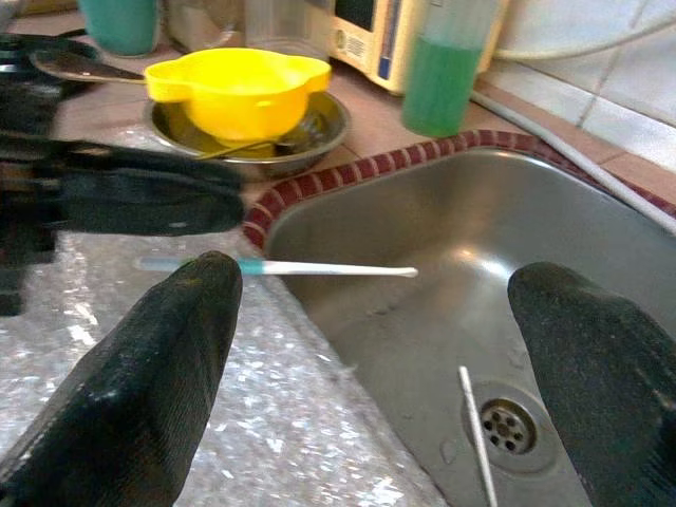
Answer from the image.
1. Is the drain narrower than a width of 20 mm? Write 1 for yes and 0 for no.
0
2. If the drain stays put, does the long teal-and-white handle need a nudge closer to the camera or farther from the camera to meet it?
farther
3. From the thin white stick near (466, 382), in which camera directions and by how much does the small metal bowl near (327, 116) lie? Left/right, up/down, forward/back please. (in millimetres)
left: 127 mm, up: 237 mm, back: 31 mm
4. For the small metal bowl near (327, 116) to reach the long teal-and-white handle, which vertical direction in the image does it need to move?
down
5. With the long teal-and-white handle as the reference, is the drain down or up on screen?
down
